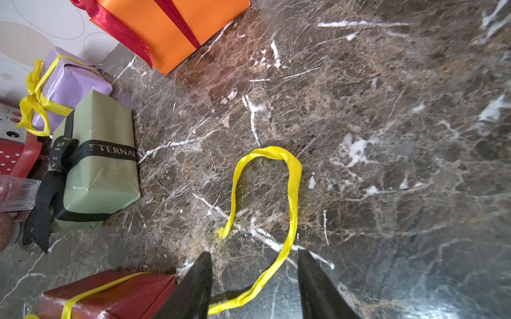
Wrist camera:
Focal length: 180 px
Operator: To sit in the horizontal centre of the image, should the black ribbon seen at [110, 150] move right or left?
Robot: right
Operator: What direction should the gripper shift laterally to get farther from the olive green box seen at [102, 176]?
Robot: right
